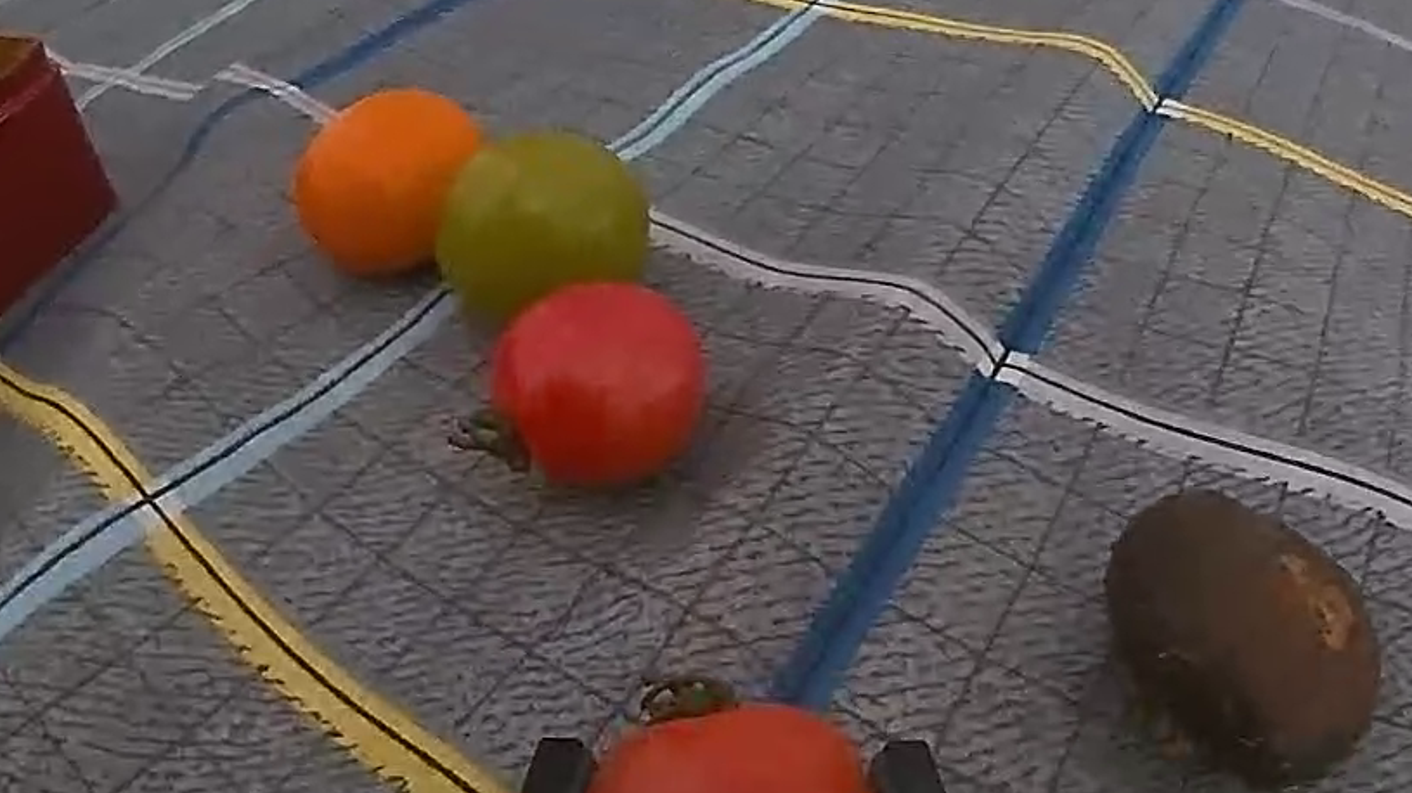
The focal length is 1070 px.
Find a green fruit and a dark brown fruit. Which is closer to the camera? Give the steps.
Green fruit: at (544, 210), depth: about 16.8 cm
Dark brown fruit: at (1246, 639), depth: about 11.3 cm
Depths: 11.3 < 16.8
Closer: dark brown fruit
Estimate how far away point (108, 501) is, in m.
0.168
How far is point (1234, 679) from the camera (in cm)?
11.0
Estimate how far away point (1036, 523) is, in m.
0.154
